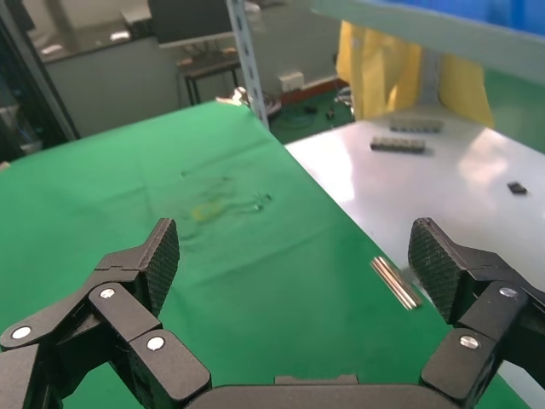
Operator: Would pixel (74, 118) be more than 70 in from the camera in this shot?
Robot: yes
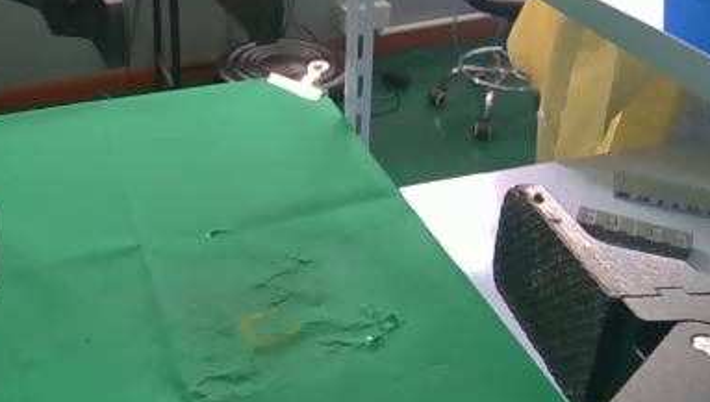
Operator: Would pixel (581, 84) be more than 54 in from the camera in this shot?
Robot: no
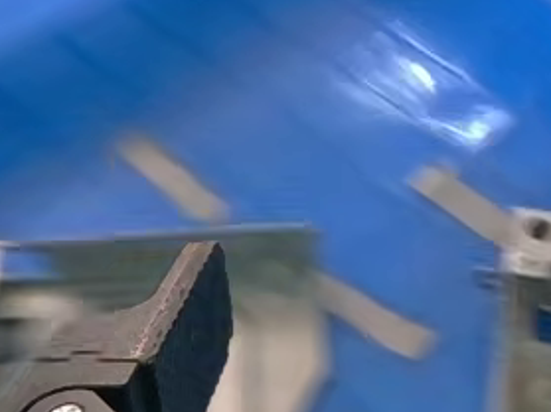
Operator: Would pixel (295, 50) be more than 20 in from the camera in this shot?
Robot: no
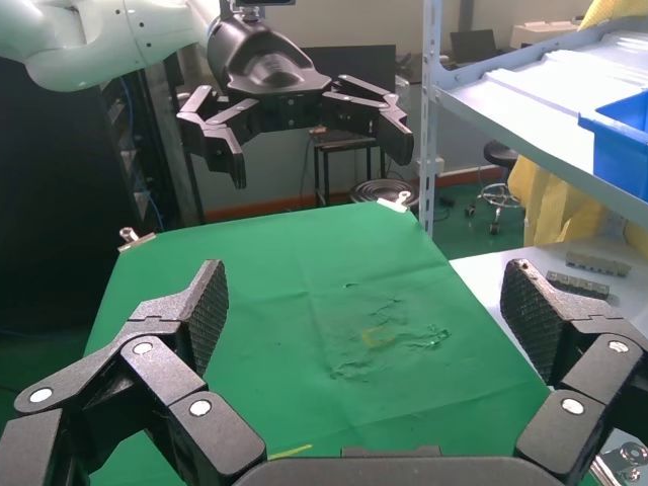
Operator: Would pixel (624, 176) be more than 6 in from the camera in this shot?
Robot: yes
